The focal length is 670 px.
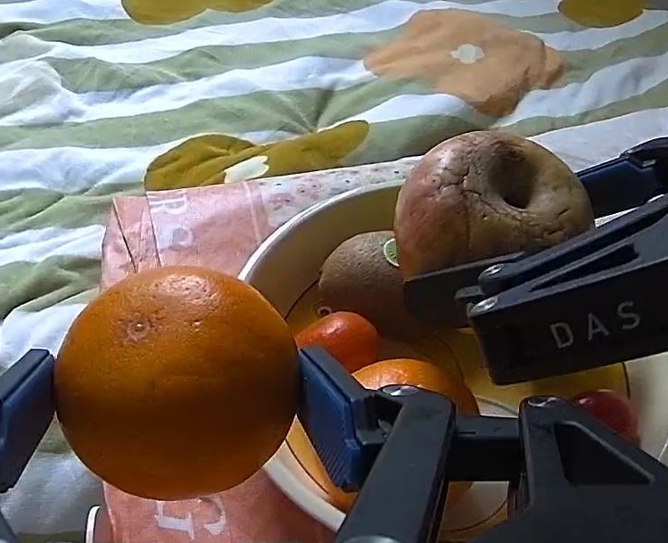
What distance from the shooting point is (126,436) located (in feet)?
0.41

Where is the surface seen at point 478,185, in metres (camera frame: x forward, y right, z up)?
(0.207, 0.046, 0.026)

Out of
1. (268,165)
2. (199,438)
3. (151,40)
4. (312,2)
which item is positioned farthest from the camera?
(312,2)

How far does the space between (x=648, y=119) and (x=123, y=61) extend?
68.8 cm

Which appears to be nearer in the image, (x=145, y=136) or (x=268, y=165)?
(x=268, y=165)

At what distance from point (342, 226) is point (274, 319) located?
0.587 feet

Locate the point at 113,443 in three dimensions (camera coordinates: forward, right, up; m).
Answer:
(0.126, -0.043, -0.035)

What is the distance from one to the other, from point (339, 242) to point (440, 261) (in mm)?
113

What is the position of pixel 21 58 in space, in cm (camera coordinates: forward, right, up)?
(85.4, -44.6, 31.1)

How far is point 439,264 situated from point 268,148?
1.712 ft

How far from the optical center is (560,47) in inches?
36.24

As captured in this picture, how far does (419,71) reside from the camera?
848 millimetres

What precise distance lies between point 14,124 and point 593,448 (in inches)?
32.43

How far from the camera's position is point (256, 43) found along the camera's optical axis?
899 millimetres

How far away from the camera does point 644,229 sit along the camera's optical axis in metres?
0.14

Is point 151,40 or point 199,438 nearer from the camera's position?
point 199,438

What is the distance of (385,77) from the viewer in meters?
0.84

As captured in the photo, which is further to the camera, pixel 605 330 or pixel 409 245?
pixel 409 245

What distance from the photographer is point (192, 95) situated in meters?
0.81

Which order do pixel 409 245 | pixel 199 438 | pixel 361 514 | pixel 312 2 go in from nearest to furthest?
pixel 361 514, pixel 199 438, pixel 409 245, pixel 312 2

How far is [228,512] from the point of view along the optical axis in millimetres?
232

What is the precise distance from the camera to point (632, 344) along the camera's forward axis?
12.6 centimetres

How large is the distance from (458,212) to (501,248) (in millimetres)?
17
